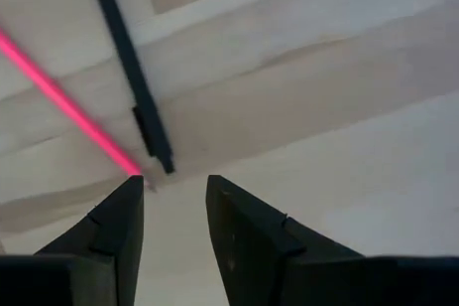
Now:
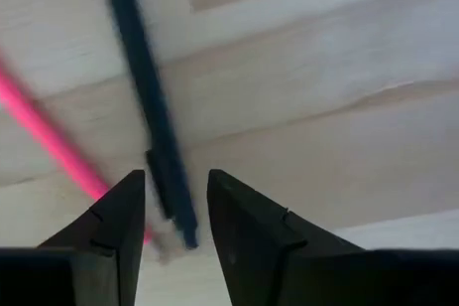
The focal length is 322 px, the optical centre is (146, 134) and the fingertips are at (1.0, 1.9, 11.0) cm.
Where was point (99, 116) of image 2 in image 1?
[99, 87]
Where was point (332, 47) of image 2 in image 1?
[242, 30]
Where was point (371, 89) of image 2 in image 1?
[274, 53]
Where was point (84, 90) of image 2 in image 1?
[88, 70]
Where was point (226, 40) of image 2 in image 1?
[177, 29]
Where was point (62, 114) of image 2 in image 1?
[74, 87]
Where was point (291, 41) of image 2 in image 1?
[217, 27]
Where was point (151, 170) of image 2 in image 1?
[137, 122]
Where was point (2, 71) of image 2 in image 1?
[31, 60]
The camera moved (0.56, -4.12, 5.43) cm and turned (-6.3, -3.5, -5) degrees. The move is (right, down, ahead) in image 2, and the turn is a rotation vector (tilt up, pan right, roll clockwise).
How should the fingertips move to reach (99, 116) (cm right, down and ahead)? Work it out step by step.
Same point in image 1: (99, 87)
Lens distortion: small
Corrected for the turn = (99, 87) rotated by (6.3, 3.5, 5) degrees = (124, 47)
Parallax in y = 47 - 116 = -69 px
Pixels from centre = 47 - 134 = -87 px
Depth = (focal length · move down - pixels from centre · move ahead) / parallax = (322 · (-4.12) - (-87) · 5.43) / (-69) = (-1326.64 - (-472.41)) / (-69) = -854.23 / (-69) = 12.4 cm
Right of the camera = (x - centre x) · depth / focal length = (99 - 146) · 12.4 / 322 = -1.8 cm
Down from the camera = (y - centre y) · depth / focal length = (116 - 134) · 12.4 / 322 = -0.7 cm
Offset = (right, down, depth) - fingertips = (-1.8, -0.7, 12.4) - (1.0, 1.9, 11.0) = (-2.8, -2.6, 1.4) cm
Between the fingers? no
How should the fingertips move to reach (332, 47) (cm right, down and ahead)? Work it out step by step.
Same point in image 1: (242, 30)
Lens distortion: small
Corrected for the turn = (242, 30) rotated by (6.3, 3.5, 5) degrees = (279, -3)
Parallax in x = 279 - 332 = -53 px
Pixels from centre = 279 - 146 = 133 px
Depth = (focal length · move right - pixels from centre · move ahead) / parallax = (322 · 0.56 - 133 · 5.43) / (-53) = (180.32 - 722.19) / (-53) = -541.87 / (-53) = 10.2 cm
Right of the camera = (x - centre x) · depth / focal length = (332 - 146) · 10.2 / 322 = 5.9 cm
Down from the camera = (y - centre y) · depth / focal length = (47 - 134) · 10.2 / 322 = -2.8 cm
Offset = (right, down, depth) - fingertips = (5.9, -2.8, 10.2) - (1.0, 1.9, 11.0) = (4.9, -4.7, -0.8) cm
Between the fingers? no
